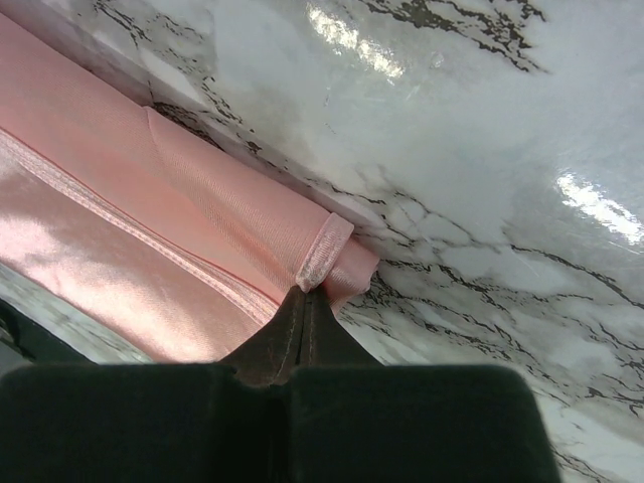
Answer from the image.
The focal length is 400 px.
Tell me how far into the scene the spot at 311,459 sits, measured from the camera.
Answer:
2.9 cm.
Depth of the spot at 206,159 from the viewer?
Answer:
12.5 cm.
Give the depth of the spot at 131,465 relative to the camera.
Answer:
2.9 cm.
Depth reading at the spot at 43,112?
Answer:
14.5 cm.
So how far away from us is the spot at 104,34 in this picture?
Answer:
12.0 cm.
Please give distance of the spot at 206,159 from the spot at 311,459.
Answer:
11.0 cm.
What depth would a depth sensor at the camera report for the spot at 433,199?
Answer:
10.8 cm.
